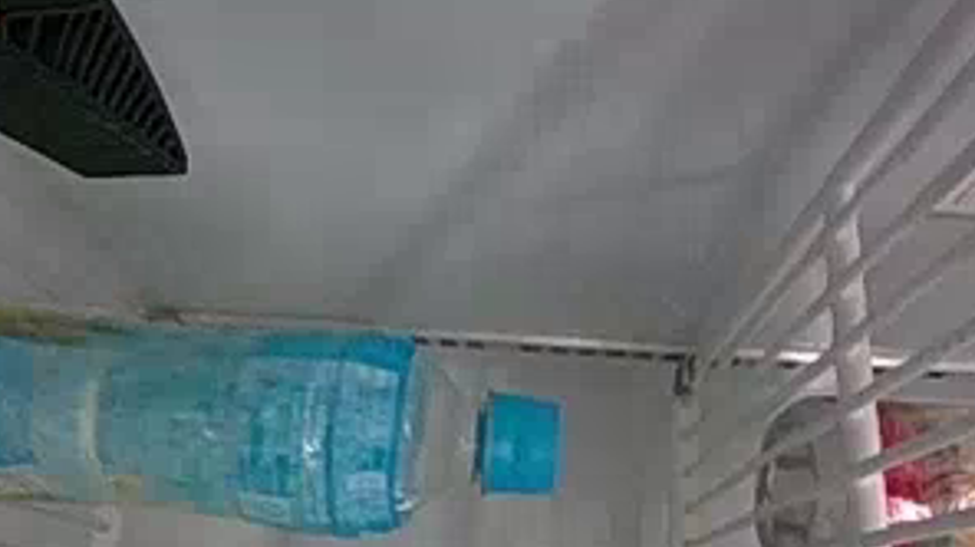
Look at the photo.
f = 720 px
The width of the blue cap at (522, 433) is 2.2 cm.
